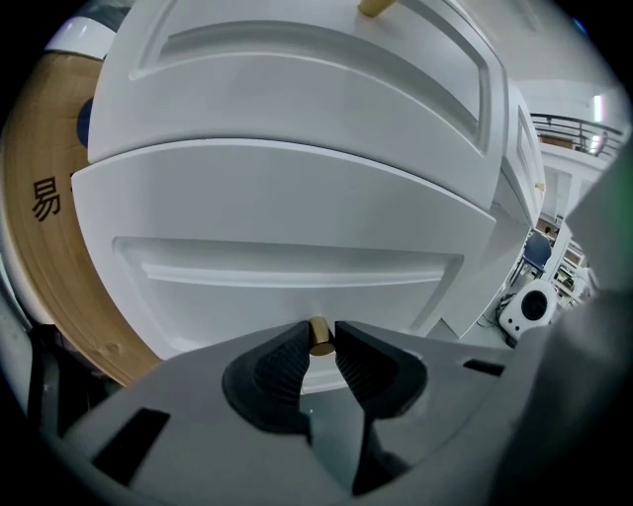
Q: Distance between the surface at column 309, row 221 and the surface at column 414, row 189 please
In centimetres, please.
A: My estimate is 7.3 centimetres.
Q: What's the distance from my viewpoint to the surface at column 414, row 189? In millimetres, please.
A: Its depth is about 84 millimetres.
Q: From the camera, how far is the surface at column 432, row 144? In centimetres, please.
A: About 7.3 centimetres.
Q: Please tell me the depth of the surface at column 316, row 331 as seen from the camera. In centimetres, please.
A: Its depth is about 9.9 centimetres.
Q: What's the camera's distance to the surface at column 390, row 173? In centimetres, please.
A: It's about 7.5 centimetres away.
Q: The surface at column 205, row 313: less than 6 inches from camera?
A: yes
